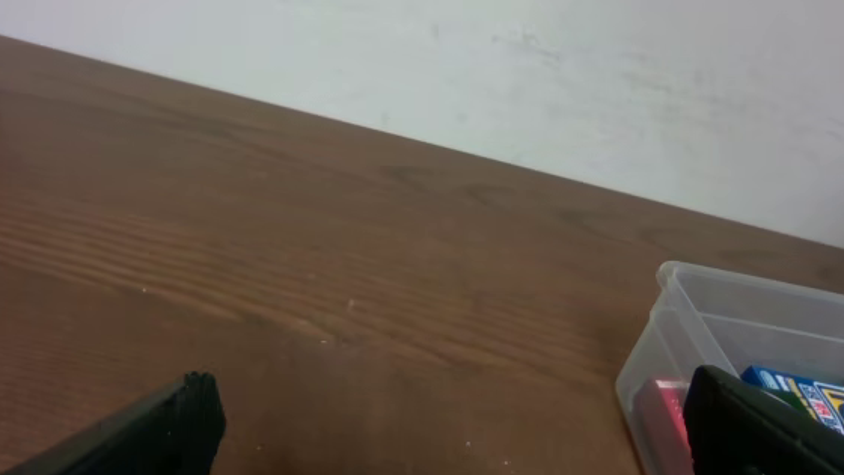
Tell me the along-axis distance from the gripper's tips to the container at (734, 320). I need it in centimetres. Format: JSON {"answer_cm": 19.3}
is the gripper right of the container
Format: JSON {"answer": false}
